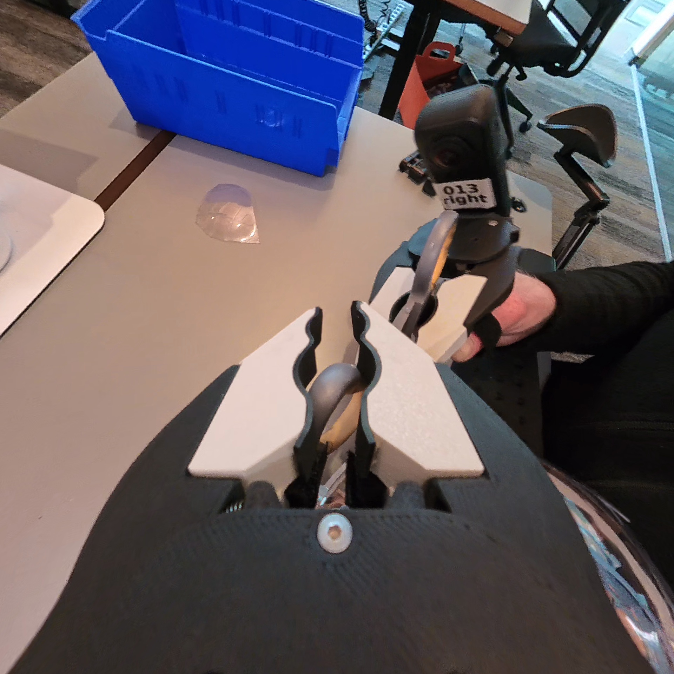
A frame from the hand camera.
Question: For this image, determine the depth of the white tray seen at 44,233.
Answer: Its depth is about 30.4 cm.

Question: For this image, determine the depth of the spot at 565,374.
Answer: Its depth is about 34.9 cm.

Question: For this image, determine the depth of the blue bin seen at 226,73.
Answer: Its depth is about 30.3 cm.

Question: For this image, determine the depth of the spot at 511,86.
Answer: Its depth is about 215.7 cm.

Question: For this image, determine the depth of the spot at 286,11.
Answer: Its depth is about 40.0 cm.

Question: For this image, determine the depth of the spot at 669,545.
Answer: Its depth is about 20.6 cm.

